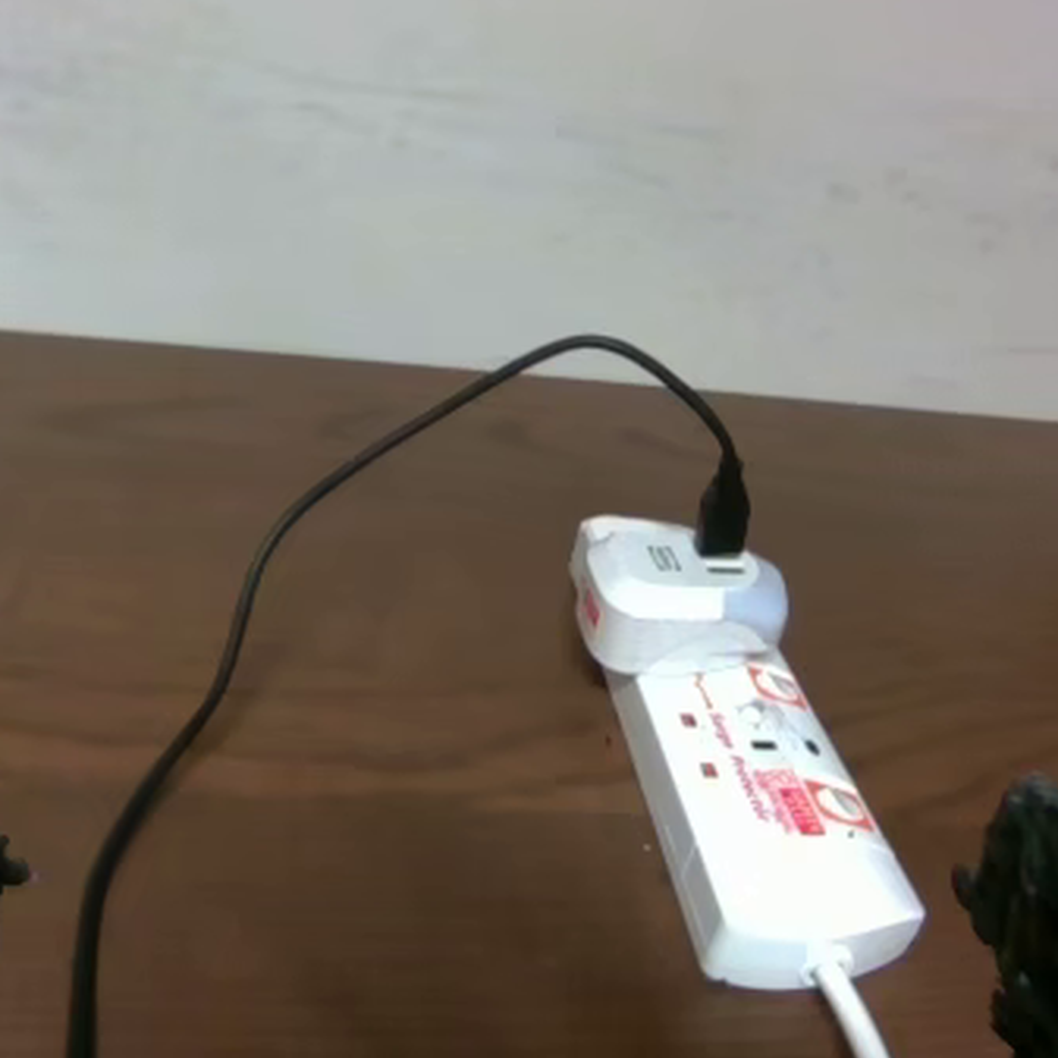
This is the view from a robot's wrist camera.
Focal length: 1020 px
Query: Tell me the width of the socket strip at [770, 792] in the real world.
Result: 6.4 cm
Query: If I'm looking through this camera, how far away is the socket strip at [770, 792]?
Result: 30.9 cm
